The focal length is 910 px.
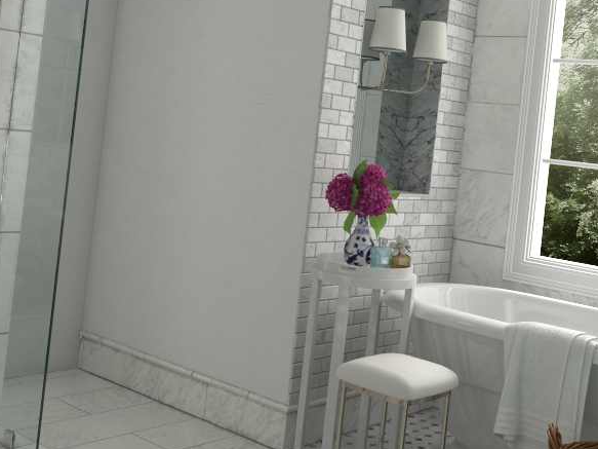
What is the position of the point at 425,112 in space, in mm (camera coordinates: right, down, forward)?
(667, -589, 4749)

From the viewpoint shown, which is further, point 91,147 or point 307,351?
point 91,147

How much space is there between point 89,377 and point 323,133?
198 cm

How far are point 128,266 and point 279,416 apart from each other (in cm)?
125

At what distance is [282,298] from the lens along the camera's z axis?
4.17 metres

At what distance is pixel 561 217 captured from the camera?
9968 mm

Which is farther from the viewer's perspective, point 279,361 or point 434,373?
point 279,361

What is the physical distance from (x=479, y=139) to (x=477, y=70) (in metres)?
0.38

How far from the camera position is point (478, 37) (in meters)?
4.84

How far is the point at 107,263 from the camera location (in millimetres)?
5033

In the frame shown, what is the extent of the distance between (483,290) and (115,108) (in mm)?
2199

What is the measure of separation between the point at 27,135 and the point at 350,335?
1.95 metres

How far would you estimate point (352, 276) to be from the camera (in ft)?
12.1

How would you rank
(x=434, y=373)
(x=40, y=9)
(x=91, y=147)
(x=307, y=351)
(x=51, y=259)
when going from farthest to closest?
1. (x=91, y=147)
2. (x=307, y=351)
3. (x=434, y=373)
4. (x=51, y=259)
5. (x=40, y=9)

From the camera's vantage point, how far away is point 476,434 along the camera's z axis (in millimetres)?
3829

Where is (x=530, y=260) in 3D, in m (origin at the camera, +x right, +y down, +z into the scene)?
(1.19, 0.19, 4.66)

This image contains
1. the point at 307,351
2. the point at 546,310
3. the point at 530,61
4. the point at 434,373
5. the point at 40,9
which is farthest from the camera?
the point at 530,61

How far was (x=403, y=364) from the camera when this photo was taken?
3.45 meters

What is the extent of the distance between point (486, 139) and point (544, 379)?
5.79 feet

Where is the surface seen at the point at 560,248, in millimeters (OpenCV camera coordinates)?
(2892, 265, 9993)

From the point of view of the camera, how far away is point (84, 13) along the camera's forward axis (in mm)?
3143

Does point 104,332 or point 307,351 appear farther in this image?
point 104,332

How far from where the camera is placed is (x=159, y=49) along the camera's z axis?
4.75 metres
